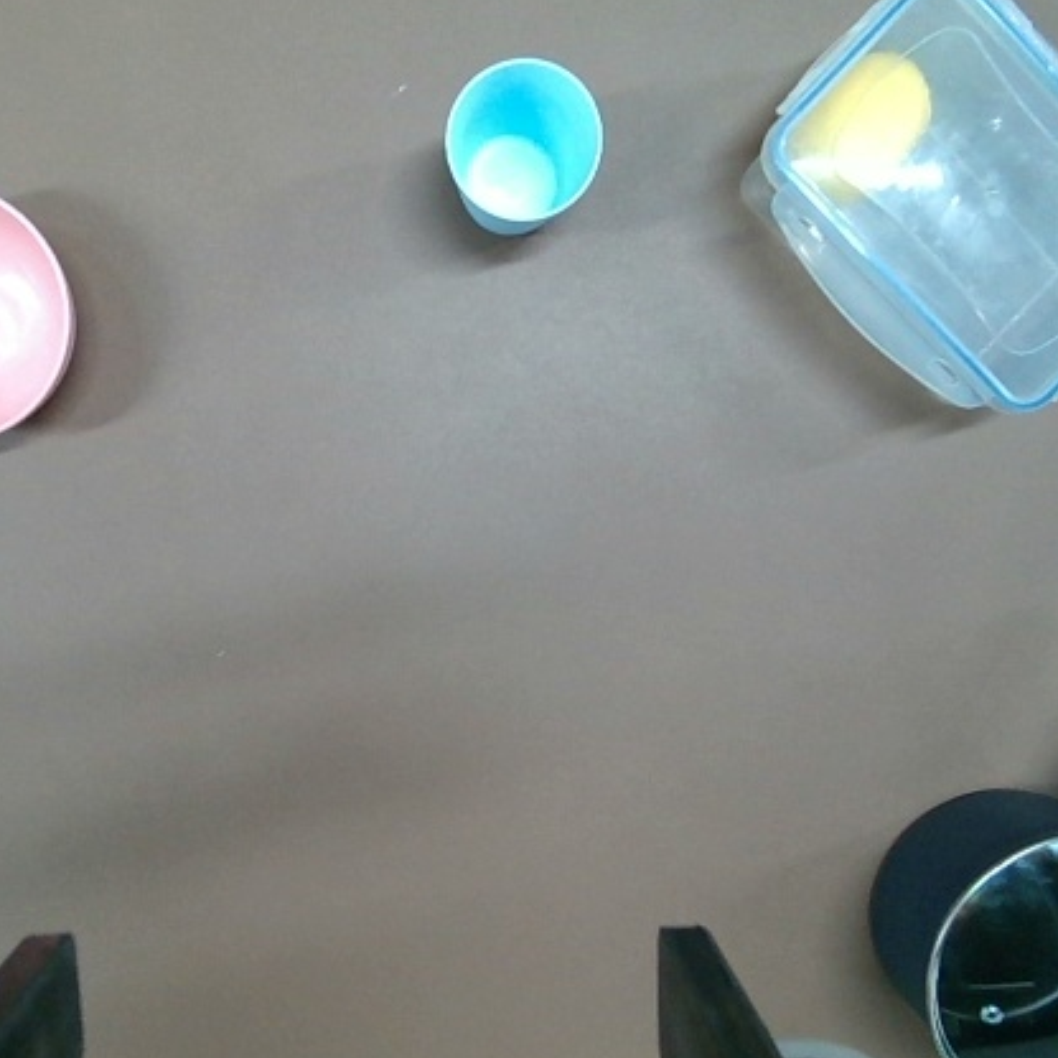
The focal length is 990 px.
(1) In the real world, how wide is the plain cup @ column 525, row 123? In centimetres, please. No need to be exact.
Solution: 8
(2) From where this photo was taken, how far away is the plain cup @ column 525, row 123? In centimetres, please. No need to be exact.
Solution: 53
